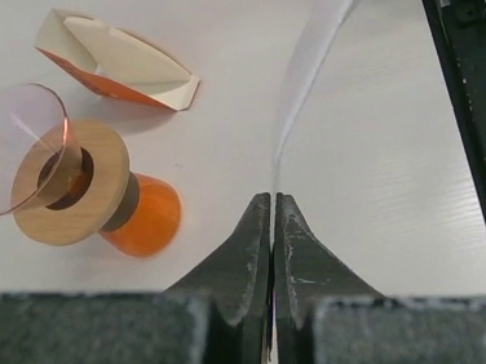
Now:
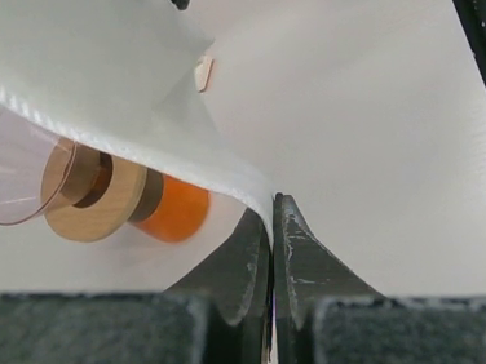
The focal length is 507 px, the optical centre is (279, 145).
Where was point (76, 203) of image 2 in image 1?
[50, 204]
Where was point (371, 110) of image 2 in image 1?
[351, 148]
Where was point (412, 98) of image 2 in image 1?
[392, 142]
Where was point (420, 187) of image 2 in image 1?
[392, 228]
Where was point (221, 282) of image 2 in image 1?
on the gripper
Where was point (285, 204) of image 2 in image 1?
on the gripper
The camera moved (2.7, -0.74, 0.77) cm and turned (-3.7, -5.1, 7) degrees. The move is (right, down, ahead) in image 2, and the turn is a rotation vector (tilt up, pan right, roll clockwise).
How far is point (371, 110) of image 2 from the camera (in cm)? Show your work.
Same point in image 1: (351, 148)
Lens distortion: small
With the camera's turn undone = (351, 148) rotated by (3.7, 5.1, -7) degrees = (396, 103)
Shift in x = 396 − 371 = 25 px
Pixels from centre = 396 − 279 = 117 px
Depth = (focal length × move right − pixels from centre × move ahead) ÷ shift = (507 × 2.7 − 117 × 0.77) ÷ 25 = (1368.9 − 90.09) ÷ 25 = 1278.81 ÷ 25 = 51.2 cm
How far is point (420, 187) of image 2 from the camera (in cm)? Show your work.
Same point in image 1: (392, 228)
Lens distortion: small
With the camera's turn undone = (392, 228) rotated by (3.7, 5.1, -7) degrees = (447, 179)
Shift in x = 447 − 420 = 27 px
Pixels from centre = 447 − 279 = 168 px
Depth = (focal length × move right − pixels from centre × move ahead) ÷ shift = (507 × 2.7 − 168 × 0.77) ÷ 27 = (1368.9 − 129.36) ÷ 27 = 1239.54 ÷ 27 = 45.9 cm
